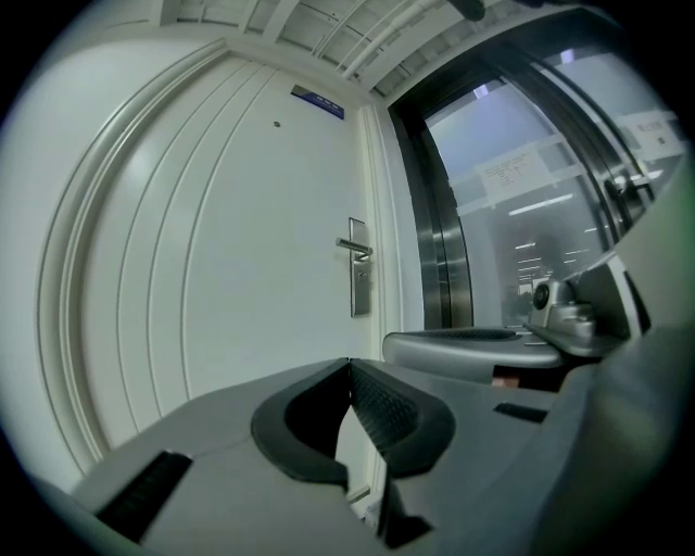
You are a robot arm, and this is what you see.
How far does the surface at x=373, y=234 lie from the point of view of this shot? Approx. 22.3in.
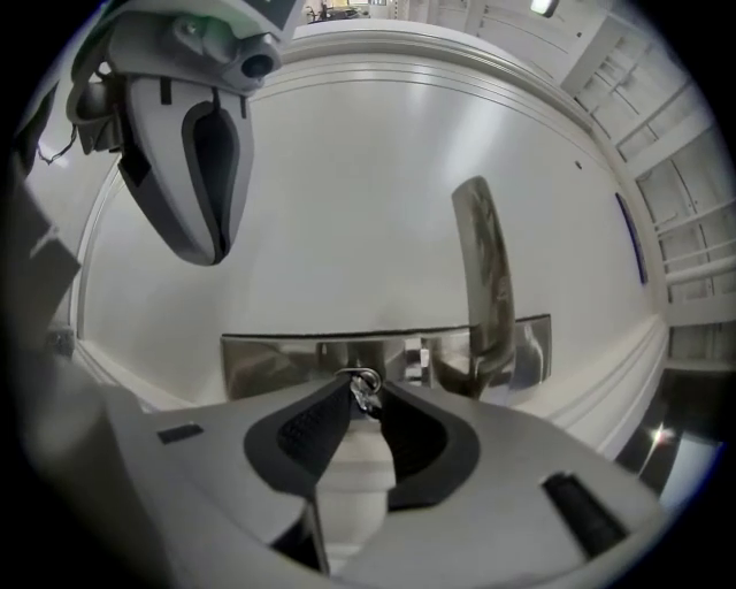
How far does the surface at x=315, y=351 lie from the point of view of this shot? Approx. 4.9in.
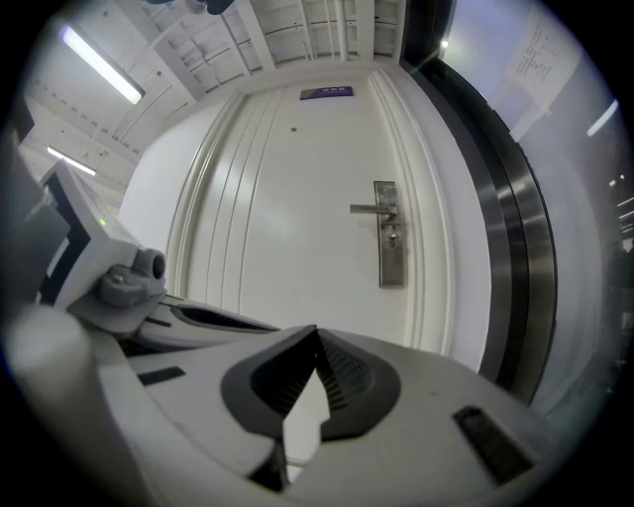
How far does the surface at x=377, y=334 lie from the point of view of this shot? Approx. 14.2in.
